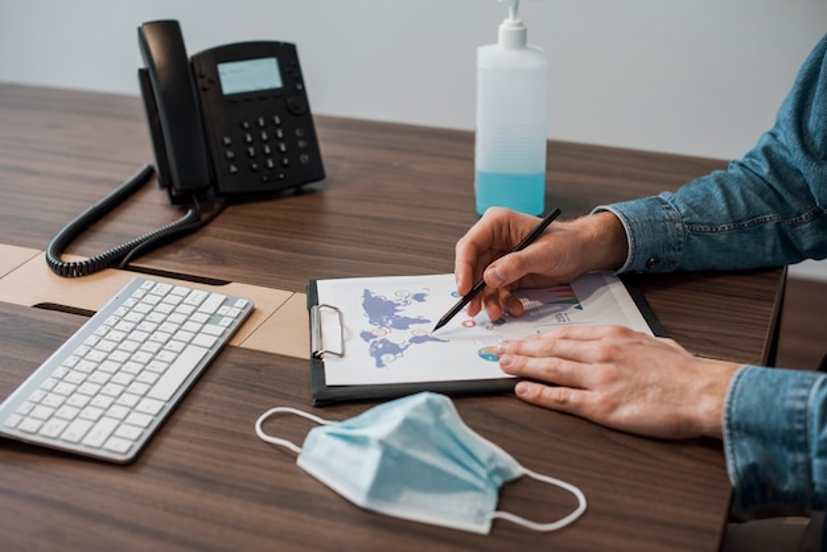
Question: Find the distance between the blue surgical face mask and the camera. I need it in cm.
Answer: ~101 centimetres

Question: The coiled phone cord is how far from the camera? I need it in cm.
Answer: ~132 centimetres

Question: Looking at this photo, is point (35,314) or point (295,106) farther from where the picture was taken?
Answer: point (295,106)

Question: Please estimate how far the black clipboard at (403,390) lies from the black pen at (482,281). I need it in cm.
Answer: ~16 centimetres

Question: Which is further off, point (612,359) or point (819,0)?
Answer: point (819,0)

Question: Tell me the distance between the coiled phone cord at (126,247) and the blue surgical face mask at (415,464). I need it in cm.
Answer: ~44 centimetres

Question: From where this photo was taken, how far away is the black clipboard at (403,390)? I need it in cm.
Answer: ~110 centimetres

